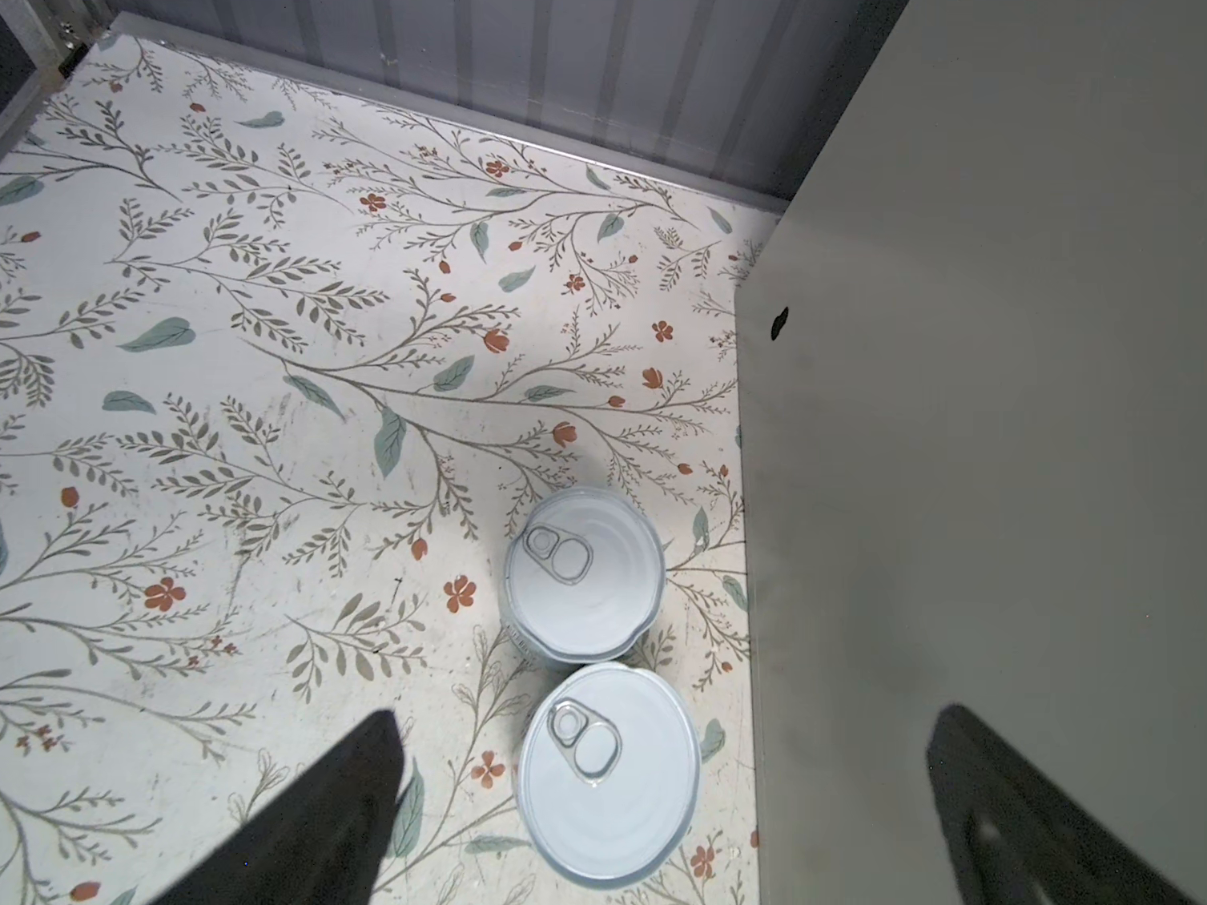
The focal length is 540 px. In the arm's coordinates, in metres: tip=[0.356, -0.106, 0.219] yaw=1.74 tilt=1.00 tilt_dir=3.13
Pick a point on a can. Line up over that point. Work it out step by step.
Can: pixel (609, 772)
Spot straight below the gripper: (561, 748)
Gap right in the image: about 0.020 m
Gap up in the image: about -0.008 m
Image right, in the arm's axes = (cos(yaw), sin(yaw)) = (cos(1.74), sin(1.74)) = (-0.168, 0.986)
Image up, in the arm's axes = (-sin(yaw), cos(yaw)) = (-0.986, -0.168)
Move = gap right * image right + gap up * image up = 0.020 * (-0.168, 0.986) + (-0.008) * (-0.986, -0.168) = (0.005, 0.021) m
Target = tip + move = (0.356, -0.106) + (0.005, 0.021) = (0.361, -0.085) m
Length of the move = sqrt(0.005^2 + 0.021^2) = 0.022 m
Lined up already (within 0.02 m)? 0.022 >= 0.02, so no
